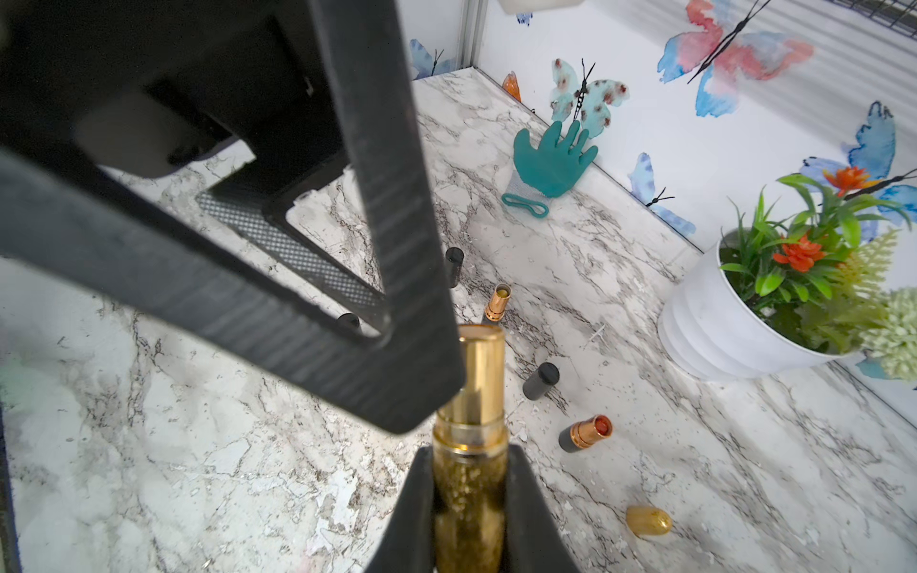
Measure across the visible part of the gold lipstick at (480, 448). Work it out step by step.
Real span ≈ 1.8 cm
Edge pixels: (432, 448), (507, 448)
Apparent span = 507 - 432 = 75 px
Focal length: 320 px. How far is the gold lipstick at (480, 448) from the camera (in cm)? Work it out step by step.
Distance = focal length · real span / apparent span = 320 · 1.8 / 75 = 7.7 cm
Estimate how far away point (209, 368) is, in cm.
28.4
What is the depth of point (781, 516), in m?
0.293
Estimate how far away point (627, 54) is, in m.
0.466
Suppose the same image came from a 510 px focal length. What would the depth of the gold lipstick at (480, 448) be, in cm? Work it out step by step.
Distance = focal length · real span / apparent span = 510 · 1.8 / 75 = 12.2 cm
